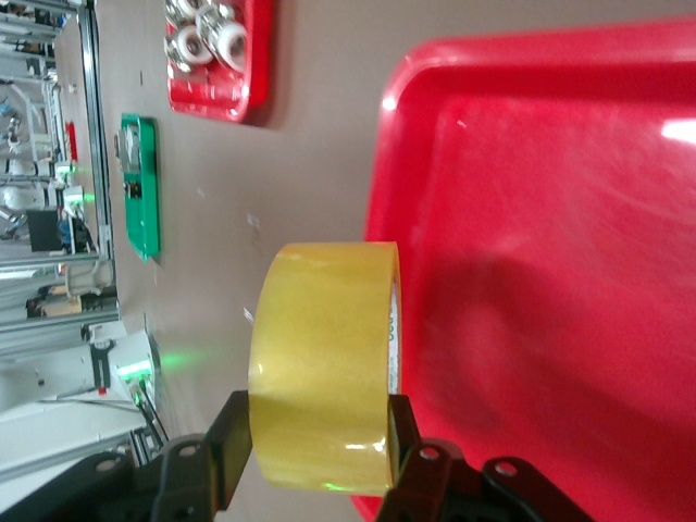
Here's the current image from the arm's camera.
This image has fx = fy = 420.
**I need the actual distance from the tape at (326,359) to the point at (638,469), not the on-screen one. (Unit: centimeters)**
Straight line: 16.0 centimeters.

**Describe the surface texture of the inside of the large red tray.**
It is smooth and shiny plastic with faint scuffs and scratches.

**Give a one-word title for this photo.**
Gripping

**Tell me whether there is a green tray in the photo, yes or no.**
Yes, there is.

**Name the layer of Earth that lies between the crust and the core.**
The mantle

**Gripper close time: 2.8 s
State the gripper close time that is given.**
The gripper close time is 2.8 s.

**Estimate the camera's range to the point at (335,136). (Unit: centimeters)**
35.9 centimeters from the camera.

